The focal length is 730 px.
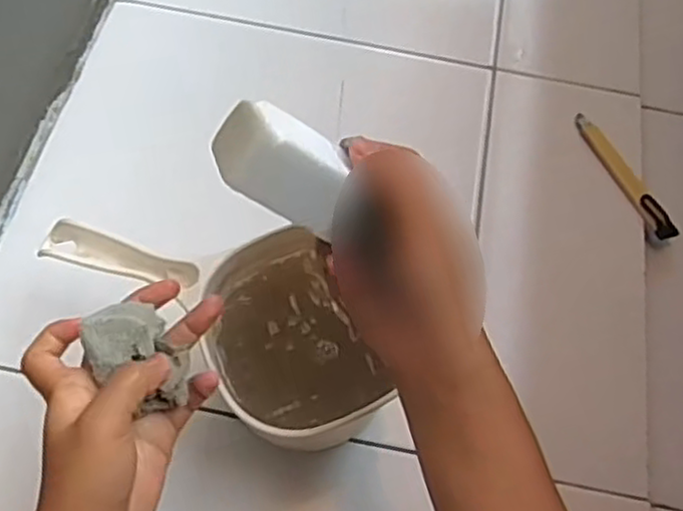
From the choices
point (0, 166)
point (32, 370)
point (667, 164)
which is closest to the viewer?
point (32, 370)

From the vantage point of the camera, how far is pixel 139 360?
0.365m

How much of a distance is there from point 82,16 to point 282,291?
38.8 centimetres

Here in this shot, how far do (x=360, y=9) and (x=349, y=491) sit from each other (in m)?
0.514

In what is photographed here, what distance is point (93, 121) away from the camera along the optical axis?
2.257ft

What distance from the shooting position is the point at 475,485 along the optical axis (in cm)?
34.0

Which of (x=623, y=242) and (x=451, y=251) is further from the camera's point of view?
(x=623, y=242)

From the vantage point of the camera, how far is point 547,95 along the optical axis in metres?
0.719

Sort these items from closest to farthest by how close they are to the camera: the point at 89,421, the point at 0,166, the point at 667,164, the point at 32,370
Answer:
the point at 89,421, the point at 32,370, the point at 0,166, the point at 667,164

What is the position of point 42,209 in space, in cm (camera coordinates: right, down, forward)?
(-26.3, -4.0, 63.7)

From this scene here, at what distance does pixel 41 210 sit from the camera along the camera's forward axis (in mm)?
636

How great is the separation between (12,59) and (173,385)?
0.390 meters

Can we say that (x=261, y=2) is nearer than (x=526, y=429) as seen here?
No

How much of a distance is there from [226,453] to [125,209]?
255mm

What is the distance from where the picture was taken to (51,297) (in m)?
0.599

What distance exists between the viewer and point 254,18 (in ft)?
2.553

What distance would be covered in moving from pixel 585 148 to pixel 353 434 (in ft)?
1.167

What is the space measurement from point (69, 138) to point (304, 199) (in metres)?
0.404

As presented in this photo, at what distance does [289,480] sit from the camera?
0.530m

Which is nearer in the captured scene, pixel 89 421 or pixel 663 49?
pixel 89 421

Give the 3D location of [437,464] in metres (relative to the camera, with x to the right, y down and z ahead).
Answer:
(0.047, 0.101, 0.351)

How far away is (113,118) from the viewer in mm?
691

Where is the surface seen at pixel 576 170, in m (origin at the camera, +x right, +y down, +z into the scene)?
(0.224, -0.081, 0.696)
